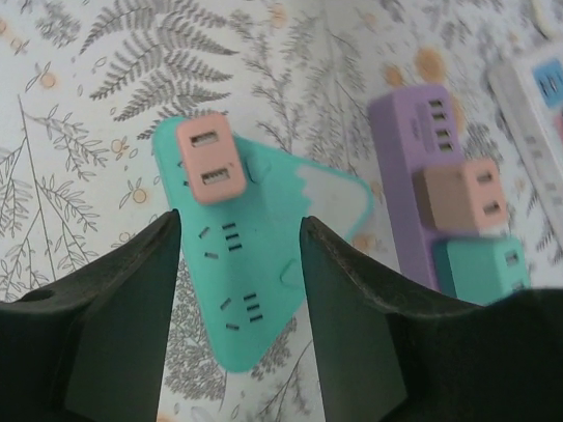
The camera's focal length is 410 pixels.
toward the pink USB plug at (208, 152), the camera-relative depth direction for the white power strip: closer
Shifting the pink USB plug at (208, 152) onto where the teal plug at (481, 271) is means going, along the camera's axes, 15.6 centimetres to the right, 6.7 centimetres down and 5.1 centimetres forward.
As viewed by the camera, the white power strip sits, relative to the gripper fingers, on the right.
For the teal plug at (481, 271) versus the white power strip in the camera frame, the vertical direction is down.
